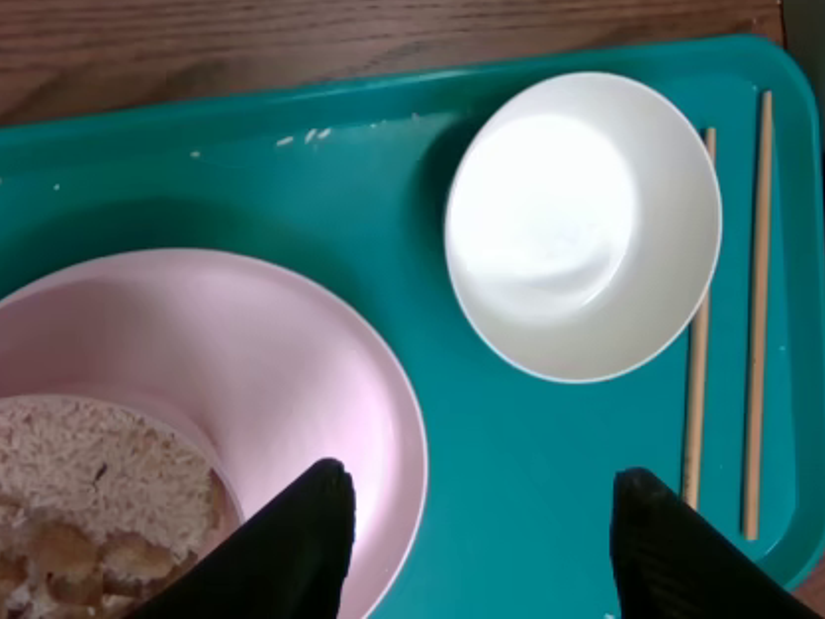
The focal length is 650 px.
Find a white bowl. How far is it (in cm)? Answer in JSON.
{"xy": [582, 222], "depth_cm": 29.7}
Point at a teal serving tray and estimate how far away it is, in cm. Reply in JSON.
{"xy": [109, 165], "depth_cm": 23.5}
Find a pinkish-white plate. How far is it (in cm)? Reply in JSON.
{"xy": [226, 353], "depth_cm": 25.1}
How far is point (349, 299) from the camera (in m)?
0.27
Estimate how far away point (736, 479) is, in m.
0.35
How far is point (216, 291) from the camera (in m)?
0.24
